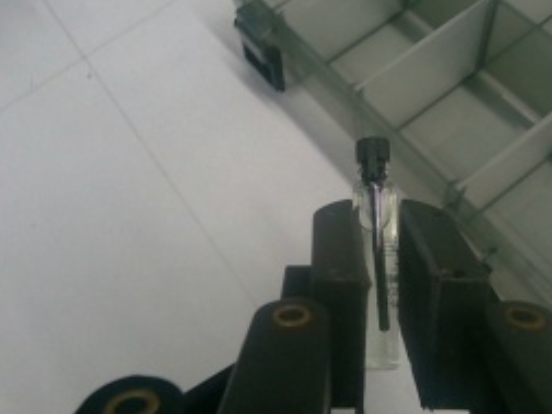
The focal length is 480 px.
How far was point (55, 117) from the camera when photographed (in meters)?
0.241

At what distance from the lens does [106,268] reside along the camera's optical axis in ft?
0.658

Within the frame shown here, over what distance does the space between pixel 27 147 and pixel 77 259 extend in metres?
0.068

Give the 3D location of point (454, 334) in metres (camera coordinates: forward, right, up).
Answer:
(0.071, 0.028, -0.020)

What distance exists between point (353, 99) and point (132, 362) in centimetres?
12.4

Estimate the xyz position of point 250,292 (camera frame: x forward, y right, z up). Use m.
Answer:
(0.182, -0.009, -0.032)

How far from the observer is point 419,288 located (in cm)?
7.7

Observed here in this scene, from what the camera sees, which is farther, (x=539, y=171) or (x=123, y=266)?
(x=123, y=266)

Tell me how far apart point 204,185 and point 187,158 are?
0.054 ft

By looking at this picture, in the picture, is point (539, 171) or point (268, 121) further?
point (268, 121)

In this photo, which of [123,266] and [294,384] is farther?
[123,266]

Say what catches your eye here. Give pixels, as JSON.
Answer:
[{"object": "black cap", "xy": [371, 154]}, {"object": "small glass vial", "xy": [377, 215]}]

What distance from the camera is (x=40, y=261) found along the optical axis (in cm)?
20.9

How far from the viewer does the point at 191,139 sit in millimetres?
217

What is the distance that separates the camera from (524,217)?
0.544 feet

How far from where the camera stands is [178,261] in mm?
194

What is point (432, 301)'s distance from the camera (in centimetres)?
7.1

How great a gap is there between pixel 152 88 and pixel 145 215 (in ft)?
0.218
